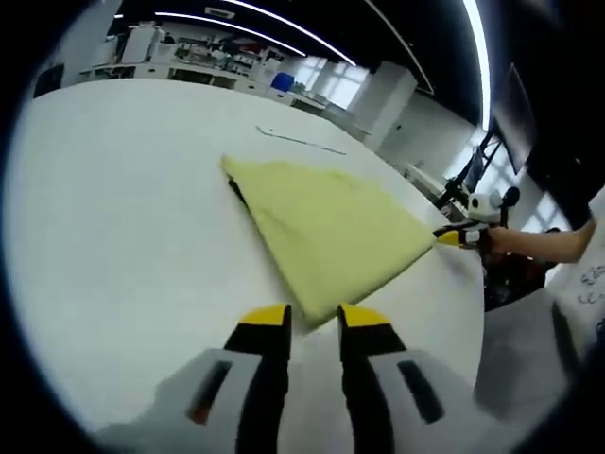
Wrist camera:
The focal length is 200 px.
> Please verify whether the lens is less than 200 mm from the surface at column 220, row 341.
Yes.
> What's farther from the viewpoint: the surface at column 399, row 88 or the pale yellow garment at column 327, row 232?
surface at column 399, row 88
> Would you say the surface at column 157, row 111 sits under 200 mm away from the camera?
No.
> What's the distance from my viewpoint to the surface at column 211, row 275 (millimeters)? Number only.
122
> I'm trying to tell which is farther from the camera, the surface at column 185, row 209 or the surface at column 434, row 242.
surface at column 434, row 242
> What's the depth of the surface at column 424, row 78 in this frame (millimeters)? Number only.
3130
